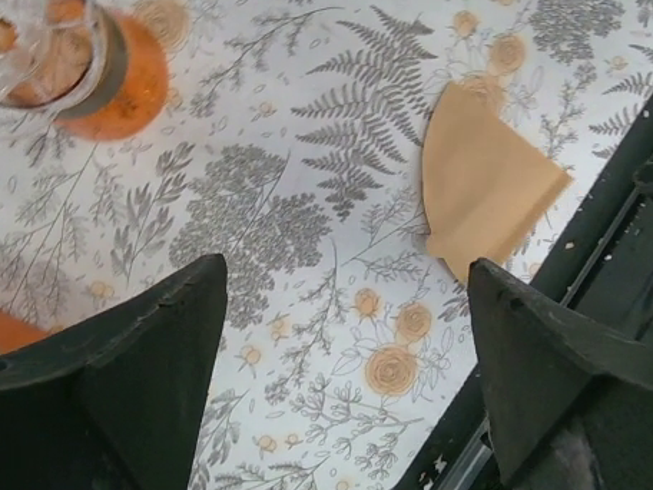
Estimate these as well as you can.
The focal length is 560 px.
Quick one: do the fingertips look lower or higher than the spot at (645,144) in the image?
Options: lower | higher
lower
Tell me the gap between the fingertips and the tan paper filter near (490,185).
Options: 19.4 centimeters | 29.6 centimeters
29.6 centimeters
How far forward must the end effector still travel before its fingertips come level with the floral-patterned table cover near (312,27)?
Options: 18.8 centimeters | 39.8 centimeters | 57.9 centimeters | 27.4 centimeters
27.4 centimeters
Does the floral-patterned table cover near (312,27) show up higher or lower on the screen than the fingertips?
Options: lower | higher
higher
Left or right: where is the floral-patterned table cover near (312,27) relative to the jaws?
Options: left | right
left
